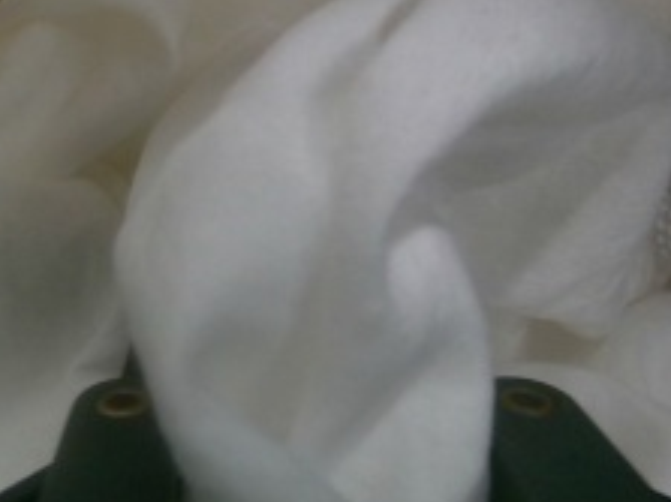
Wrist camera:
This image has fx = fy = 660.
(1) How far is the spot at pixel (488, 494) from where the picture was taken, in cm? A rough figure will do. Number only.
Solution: 7
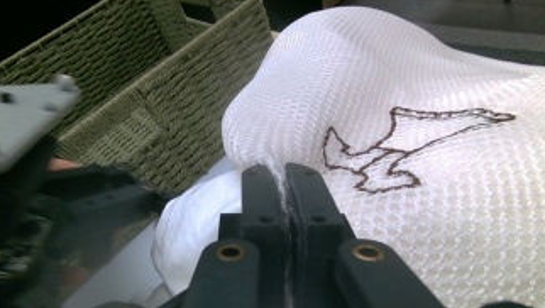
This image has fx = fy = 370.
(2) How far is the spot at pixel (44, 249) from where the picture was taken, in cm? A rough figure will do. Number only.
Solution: 14
